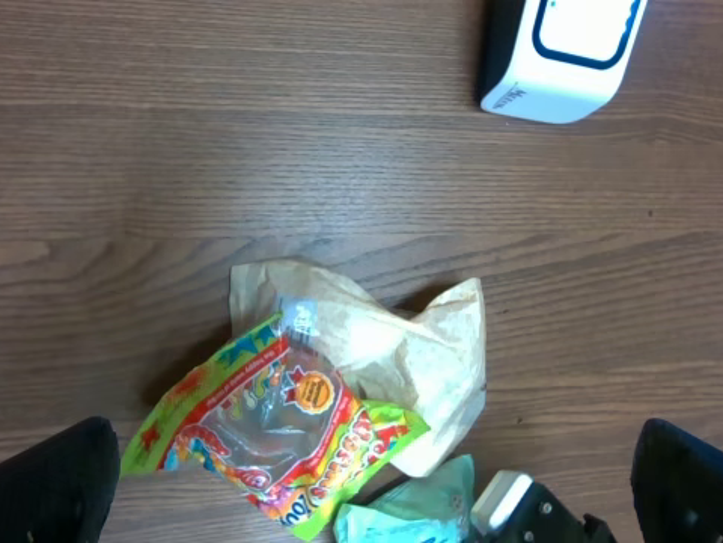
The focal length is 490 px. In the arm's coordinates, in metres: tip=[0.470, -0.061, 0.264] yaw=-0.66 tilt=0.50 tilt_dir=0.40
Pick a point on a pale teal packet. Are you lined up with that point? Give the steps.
Pale teal packet: pixel (417, 513)
Going straight down, the gripper lands at: (276, 316)
Gap right in the image ≈ 0.109 m
Gap up in the image ≈ -0.156 m
Image right, in the arm's axes = (cos(yaw), sin(yaw)) = (cos(-0.66), sin(-0.66)) = (0.790, -0.613)
Image up, in the arm's axes = (-sin(yaw), cos(yaw)) = (0.613, 0.790)
Move = gap right × image right + gap up × image up = 0.109 × (0.790, -0.613) + (-0.156) × (0.613, 0.790) = (-0.010, -0.190) m
Goal = tip + move = (0.470, -0.061) + (-0.010, -0.190) = (0.460, -0.251) m
Distance to move = √((-0.010)² + (-0.190)²) = 0.190 m
Lined up (within 0.02 m)? 0.190 ≥ 0.02, so no
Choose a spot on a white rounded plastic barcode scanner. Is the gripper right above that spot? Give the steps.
White rounded plastic barcode scanner: pixel (558, 39)
Going straight down, the gripper lands at: (276, 316)
Gap right in the image ≈ 0.184 m
Gap up in the image ≈ 0.185 m
Image right, in the arm's axes = (cos(yaw), sin(yaw)) = (cos(-0.66), sin(-0.66)) = (0.790, -0.613)
Image up, in the arm's axes = (-sin(yaw), cos(yaw)) = (0.613, 0.790)
Move = gap right × image right + gap up × image up = 0.184 × (0.790, -0.613) + 0.185 × (0.613, 0.790) = (0.259, 0.033) m
Goal = tip + move = (0.470, -0.061) + (0.259, 0.033) = (0.729, -0.028) m
Distance to move = √(0.259² + 0.033²) = 0.261 m
Lined up (within 0.02 m)? 0.261 ≥ 0.02, so no
